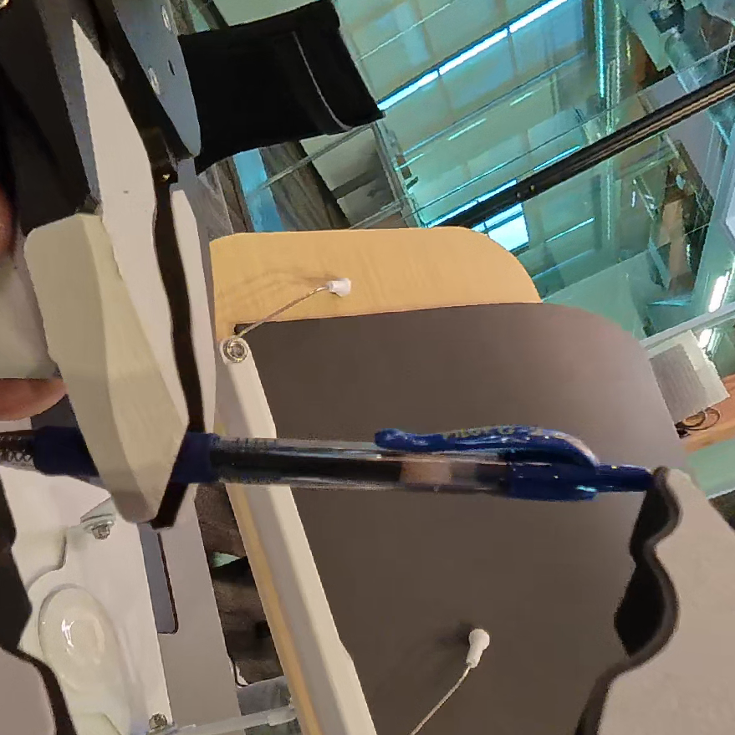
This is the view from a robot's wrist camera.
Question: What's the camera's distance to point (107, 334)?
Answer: It's roughly 0.122 metres from the lens.

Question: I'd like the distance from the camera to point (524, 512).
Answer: Looks like 0.375 metres.

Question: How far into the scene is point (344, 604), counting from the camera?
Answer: Close to 0.294 metres.

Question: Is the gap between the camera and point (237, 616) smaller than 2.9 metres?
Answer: Yes.

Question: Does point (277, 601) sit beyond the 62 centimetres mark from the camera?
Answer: No.

